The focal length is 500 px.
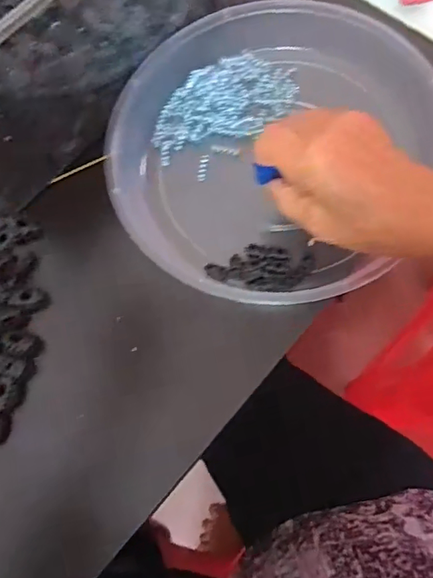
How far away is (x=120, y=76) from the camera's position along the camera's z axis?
36.8cm

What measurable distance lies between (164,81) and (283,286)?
188mm

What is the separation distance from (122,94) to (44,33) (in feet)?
0.214

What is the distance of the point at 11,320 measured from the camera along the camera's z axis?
14.00 inches

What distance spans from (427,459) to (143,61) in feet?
1.414

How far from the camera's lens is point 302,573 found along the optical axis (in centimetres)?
35.1

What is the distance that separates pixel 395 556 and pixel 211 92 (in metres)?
0.357

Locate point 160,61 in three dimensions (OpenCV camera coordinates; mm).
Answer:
(-43, -176, 383)

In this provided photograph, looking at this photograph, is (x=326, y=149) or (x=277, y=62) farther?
(x=277, y=62)

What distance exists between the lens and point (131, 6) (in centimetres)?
36.9

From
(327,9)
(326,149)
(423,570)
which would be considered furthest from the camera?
(327,9)

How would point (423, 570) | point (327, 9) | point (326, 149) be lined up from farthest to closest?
point (327, 9) > point (423, 570) > point (326, 149)

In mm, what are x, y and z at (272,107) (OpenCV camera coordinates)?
(44, -142, 382)

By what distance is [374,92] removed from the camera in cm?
38.0

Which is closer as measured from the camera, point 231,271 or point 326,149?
point 326,149

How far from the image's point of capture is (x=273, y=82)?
38.7cm

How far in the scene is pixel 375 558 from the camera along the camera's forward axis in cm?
34.0

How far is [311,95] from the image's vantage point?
0.444 m

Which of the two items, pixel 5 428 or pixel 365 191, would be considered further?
pixel 5 428

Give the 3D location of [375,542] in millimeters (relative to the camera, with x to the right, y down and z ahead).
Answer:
(110, 173, 349)

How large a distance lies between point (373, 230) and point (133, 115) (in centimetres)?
21.0

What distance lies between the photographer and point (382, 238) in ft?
0.851

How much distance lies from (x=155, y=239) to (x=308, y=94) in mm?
215
